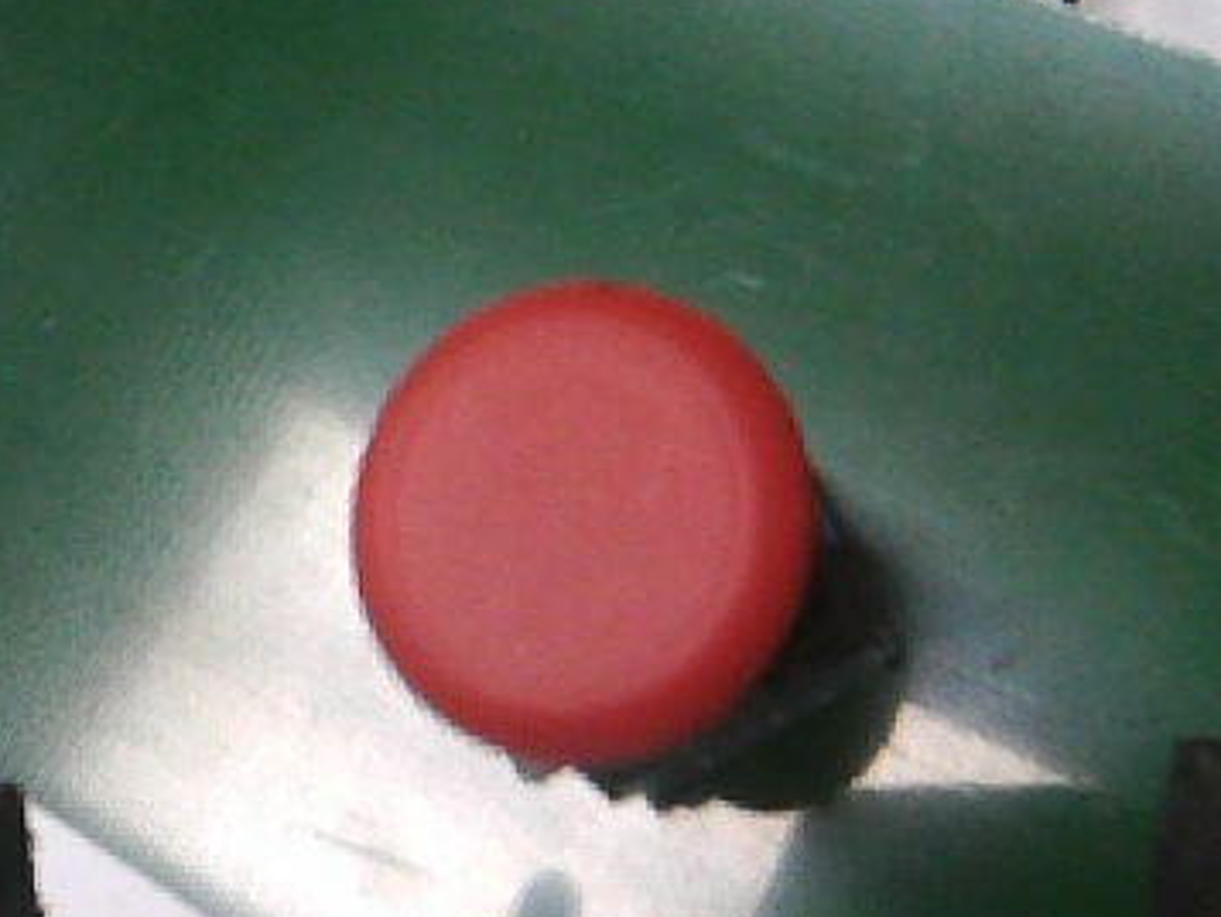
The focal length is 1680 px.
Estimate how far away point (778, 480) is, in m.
0.12
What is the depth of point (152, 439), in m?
0.22
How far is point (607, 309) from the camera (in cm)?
12.8
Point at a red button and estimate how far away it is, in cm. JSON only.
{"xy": [586, 504], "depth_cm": 12.4}
